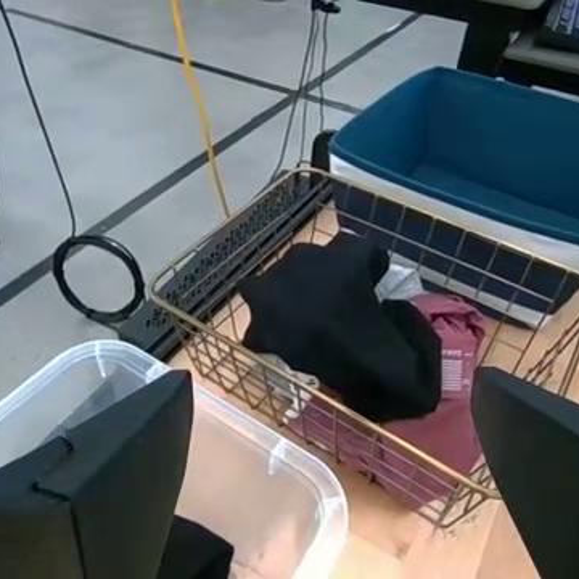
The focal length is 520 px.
Q1. Let's figure out how wide the black cloth is.
A1. That'd be about 0.147 m.

Q2. Give the depth of the black cloth relative to the camera.
A2. Approximately 0.348 m.

